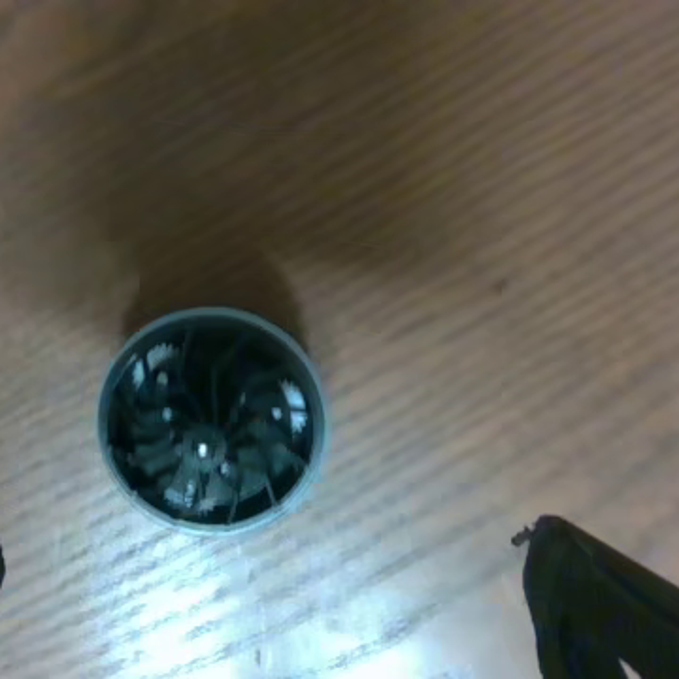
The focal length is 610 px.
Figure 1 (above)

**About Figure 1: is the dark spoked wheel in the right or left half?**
Left.

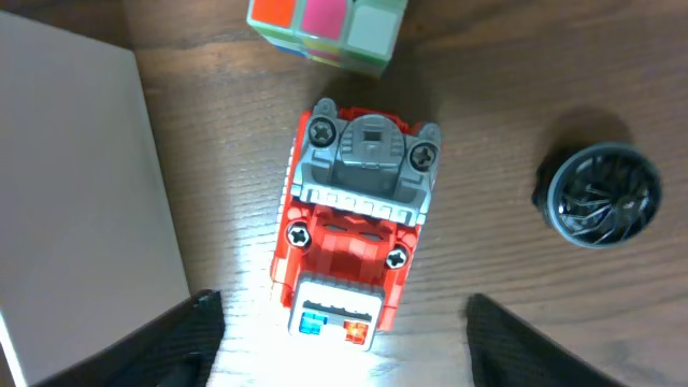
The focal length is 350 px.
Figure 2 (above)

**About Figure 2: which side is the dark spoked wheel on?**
Right.

